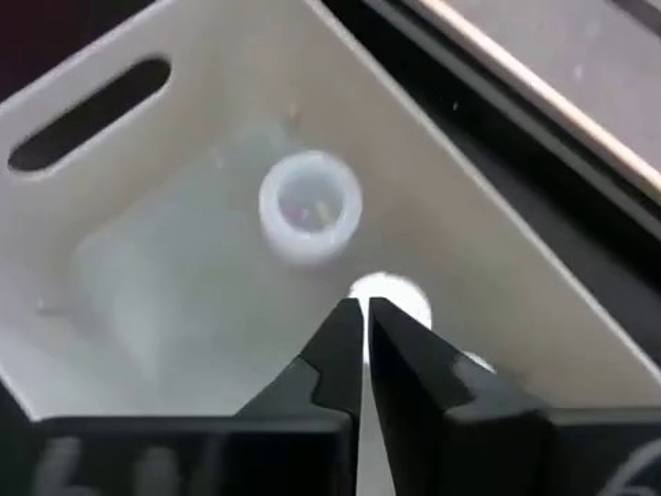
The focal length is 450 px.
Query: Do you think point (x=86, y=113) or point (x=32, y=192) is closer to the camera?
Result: point (x=32, y=192)
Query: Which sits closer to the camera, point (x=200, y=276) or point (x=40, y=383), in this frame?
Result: point (x=40, y=383)
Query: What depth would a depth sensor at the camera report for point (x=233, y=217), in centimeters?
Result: 19.7 cm
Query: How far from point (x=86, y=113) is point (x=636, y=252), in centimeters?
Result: 26.1 cm
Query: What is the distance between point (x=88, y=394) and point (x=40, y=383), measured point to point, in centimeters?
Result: 2.8 cm
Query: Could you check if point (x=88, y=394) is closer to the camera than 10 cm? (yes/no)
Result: no
